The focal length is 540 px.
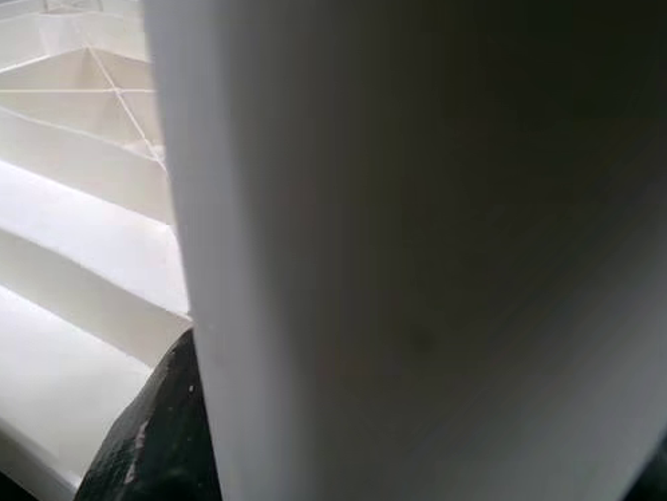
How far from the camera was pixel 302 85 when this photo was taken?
0.133 ft

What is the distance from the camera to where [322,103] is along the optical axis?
0.041 metres

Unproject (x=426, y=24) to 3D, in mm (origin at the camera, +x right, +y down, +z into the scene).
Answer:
(6, -15, 38)

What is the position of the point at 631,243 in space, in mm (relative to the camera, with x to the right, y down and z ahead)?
(26, -1, 47)

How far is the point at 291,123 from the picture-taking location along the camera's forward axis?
4.2 centimetres

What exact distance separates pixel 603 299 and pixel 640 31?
23 millimetres

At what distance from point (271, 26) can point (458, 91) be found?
14 millimetres

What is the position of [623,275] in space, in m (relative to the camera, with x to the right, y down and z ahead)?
(0.026, 0.002, 0.049)

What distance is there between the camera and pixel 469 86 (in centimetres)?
4.0

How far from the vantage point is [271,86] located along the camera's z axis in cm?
4.1

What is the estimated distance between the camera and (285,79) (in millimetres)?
41

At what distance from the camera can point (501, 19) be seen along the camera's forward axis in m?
0.038

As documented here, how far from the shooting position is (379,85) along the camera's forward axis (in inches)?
1.57

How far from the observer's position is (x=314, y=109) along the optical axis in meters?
0.041
